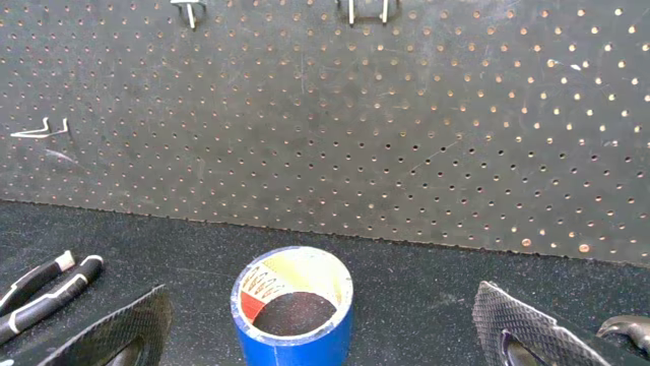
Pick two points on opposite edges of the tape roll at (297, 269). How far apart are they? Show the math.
Real size ≈ 8.4 cm
Opposite edges: (231, 306), (350, 306)
Size in the image = 350 − 231 = 119 px
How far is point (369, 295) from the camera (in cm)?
29.9
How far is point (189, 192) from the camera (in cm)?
39.9
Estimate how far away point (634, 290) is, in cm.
29.4
